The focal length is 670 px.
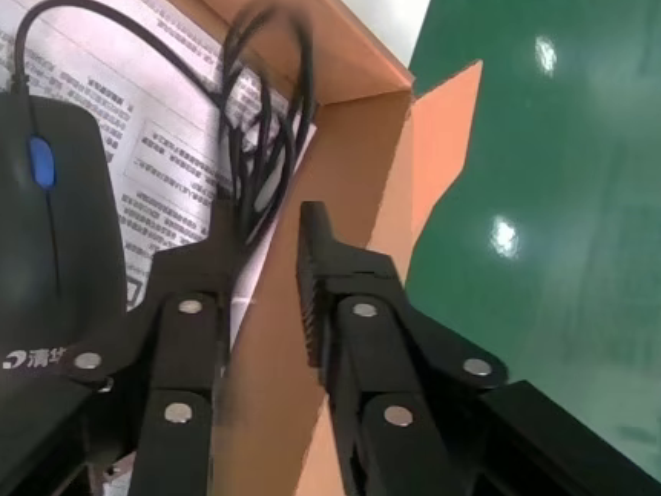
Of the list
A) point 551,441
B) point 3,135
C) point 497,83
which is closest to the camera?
point 551,441

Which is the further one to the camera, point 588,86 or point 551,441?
point 588,86

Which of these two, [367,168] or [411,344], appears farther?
[367,168]

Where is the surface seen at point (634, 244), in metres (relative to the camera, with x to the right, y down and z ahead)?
(0.938, -0.014, 2.251)

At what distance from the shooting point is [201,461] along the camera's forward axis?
8.2cm

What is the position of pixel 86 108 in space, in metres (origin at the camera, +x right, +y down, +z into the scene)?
(-0.084, -0.048, 0.220)

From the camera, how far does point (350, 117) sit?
11.36 inches

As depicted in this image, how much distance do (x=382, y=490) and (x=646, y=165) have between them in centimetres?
246.4

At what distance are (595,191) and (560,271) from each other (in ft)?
1.002

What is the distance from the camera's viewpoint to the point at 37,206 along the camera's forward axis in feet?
0.631

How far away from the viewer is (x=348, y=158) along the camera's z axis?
11.13 inches

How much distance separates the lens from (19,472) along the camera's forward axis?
0.253ft

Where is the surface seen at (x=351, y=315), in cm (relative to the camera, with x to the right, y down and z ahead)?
(0.3, 1.1, 11.5)

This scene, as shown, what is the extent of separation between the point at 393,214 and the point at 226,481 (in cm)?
12.5

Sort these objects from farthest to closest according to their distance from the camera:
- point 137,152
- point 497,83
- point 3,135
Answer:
point 497,83, point 137,152, point 3,135

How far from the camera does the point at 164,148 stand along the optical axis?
0.792 ft

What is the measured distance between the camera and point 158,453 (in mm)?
82

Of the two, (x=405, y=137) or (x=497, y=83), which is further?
(x=497, y=83)

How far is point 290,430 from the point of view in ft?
0.816

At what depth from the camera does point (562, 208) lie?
77.51 inches

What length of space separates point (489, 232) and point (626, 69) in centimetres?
89.3

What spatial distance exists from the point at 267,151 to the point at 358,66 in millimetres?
49

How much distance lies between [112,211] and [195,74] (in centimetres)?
6.7
